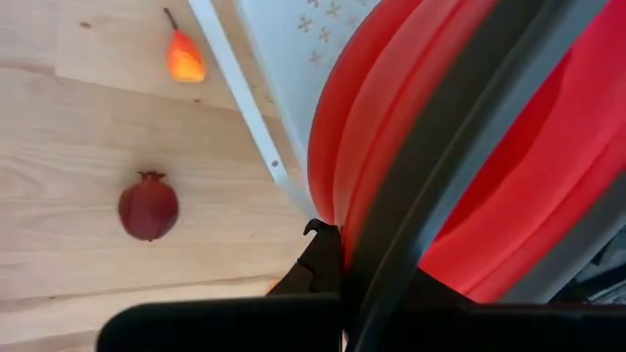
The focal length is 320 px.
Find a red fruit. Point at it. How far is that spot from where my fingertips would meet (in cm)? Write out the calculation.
Where the fingertips would meet: pixel (344, 234), depth ≈ 11.0 cm
Red fruit: pixel (149, 200), depth ≈ 24.4 cm
Ahead = object depth − fingertip depth = 24.4 − 11.0 = 13.4 cm
Right of the fingertips ≈ -13.9 cm
Down from the fingertips ≈ -0.2 cm
Distance = √(ahead² + right² + down²) = √(13.4² + (-13.9)² + (-0.2)²) = 19.3 cm
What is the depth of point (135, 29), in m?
0.22
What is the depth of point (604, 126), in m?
0.15
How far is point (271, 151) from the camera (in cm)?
31.4
